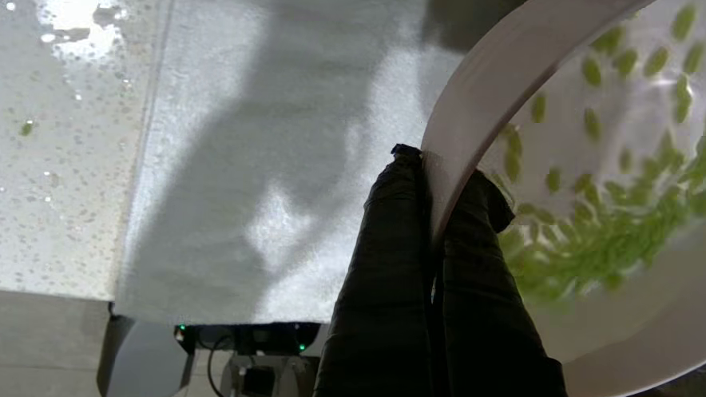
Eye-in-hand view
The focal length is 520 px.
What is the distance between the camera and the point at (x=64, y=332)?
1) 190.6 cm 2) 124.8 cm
2
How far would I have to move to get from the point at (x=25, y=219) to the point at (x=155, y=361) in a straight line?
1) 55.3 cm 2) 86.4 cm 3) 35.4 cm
2
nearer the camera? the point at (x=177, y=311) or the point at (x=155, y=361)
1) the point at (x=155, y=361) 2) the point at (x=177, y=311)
2
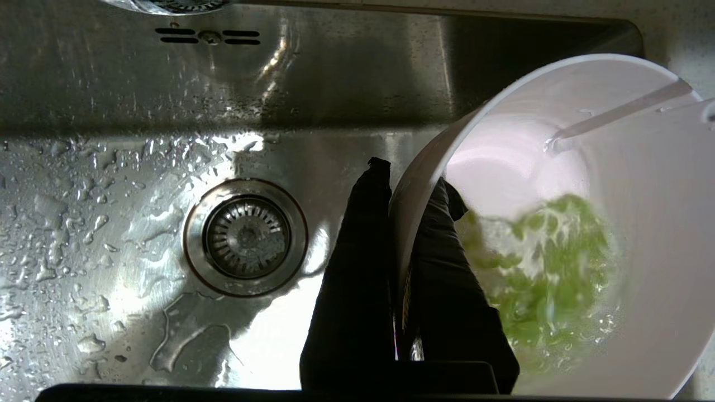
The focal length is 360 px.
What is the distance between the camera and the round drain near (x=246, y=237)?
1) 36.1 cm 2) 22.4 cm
1
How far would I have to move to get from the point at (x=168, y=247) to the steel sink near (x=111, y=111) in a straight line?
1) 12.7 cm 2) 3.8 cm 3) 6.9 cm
1
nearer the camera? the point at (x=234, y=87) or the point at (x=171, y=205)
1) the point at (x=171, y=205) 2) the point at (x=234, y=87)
2
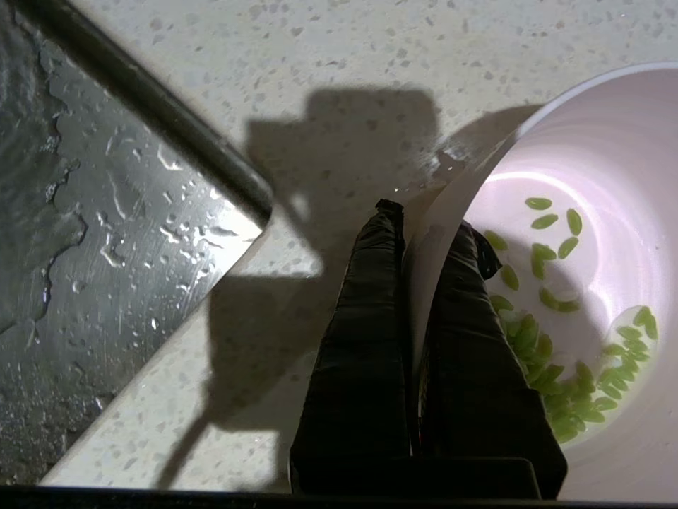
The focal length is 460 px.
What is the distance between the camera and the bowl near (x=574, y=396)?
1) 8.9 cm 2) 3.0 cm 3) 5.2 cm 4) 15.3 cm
4
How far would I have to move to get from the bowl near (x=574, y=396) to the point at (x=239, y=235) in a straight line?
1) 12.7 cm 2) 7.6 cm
1
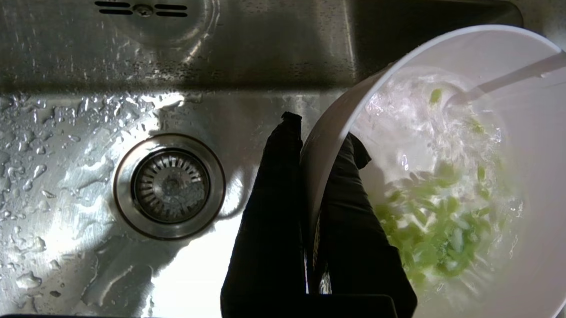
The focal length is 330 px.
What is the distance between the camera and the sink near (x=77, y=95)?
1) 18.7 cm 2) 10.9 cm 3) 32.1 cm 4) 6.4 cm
3
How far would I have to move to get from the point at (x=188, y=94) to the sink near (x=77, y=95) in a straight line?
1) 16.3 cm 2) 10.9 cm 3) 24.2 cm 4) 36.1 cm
2
